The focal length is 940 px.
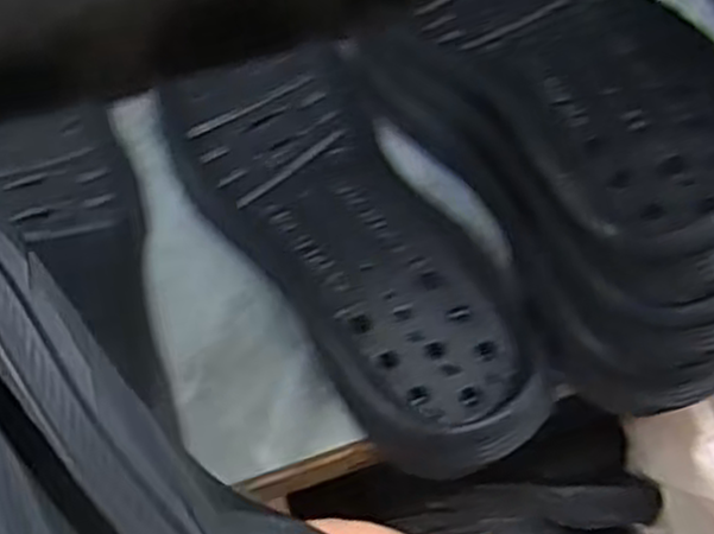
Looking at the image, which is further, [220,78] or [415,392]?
[220,78]

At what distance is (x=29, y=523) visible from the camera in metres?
0.234

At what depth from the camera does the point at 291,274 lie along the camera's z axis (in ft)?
1.594

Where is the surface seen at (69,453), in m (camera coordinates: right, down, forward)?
(-0.078, 0.051, 0.258)

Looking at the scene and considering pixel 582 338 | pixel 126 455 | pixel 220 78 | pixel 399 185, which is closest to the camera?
pixel 126 455

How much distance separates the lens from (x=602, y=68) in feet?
1.477

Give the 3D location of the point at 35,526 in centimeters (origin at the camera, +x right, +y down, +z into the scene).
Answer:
(-7.9, 6.4, 23.5)

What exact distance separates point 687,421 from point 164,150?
1.968ft

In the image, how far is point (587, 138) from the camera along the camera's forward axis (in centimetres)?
42.0

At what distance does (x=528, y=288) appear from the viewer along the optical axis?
47.2cm

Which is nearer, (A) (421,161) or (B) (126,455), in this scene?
(B) (126,455)

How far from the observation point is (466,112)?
1.551 ft

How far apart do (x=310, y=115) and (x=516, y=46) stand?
124 millimetres

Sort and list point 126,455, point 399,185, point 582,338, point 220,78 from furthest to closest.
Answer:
point 220,78
point 399,185
point 582,338
point 126,455

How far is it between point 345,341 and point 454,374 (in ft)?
0.179

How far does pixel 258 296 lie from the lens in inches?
19.13

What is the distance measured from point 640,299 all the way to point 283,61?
0.266m

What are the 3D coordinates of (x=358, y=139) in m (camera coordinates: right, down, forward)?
(0.001, -0.071, 0.518)

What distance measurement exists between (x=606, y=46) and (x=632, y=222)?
11.2cm

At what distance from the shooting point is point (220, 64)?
0.558m

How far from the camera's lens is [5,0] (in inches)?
23.53

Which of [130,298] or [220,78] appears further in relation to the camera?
[220,78]

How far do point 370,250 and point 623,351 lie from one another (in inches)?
5.36
